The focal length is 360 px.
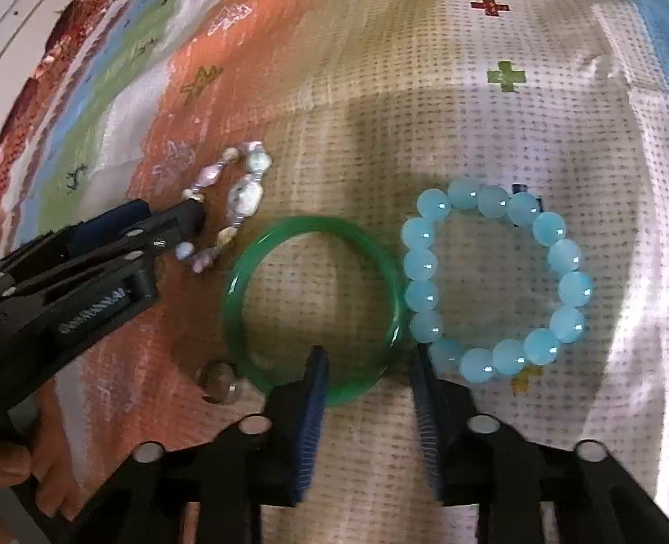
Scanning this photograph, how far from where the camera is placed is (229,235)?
16.0cm

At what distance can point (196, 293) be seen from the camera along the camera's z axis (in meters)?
0.162

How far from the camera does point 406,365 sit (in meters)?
0.117

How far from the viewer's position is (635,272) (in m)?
0.089

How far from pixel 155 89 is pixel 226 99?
0.100 metres

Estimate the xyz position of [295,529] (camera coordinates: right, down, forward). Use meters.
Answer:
(-0.018, 0.099, 0.113)

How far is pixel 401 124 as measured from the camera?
138mm

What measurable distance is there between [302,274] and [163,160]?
5.37 inches

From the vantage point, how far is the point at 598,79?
0.105 m

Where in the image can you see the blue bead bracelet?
(497,278)

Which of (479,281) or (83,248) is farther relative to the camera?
(83,248)

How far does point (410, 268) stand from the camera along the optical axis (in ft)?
0.398

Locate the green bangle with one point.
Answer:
[312,307]

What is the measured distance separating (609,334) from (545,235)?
1.58 inches

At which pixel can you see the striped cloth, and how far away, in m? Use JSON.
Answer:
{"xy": [494, 82], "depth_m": 0.125}

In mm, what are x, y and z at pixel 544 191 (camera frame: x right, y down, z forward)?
(74, -29, 109)

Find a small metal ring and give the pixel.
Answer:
[219,382]

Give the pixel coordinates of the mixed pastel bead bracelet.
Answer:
(234, 210)

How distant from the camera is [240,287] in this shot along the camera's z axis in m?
0.148

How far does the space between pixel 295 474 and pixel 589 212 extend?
0.393 feet

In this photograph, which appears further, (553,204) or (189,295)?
(189,295)

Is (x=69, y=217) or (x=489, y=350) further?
(x=69, y=217)
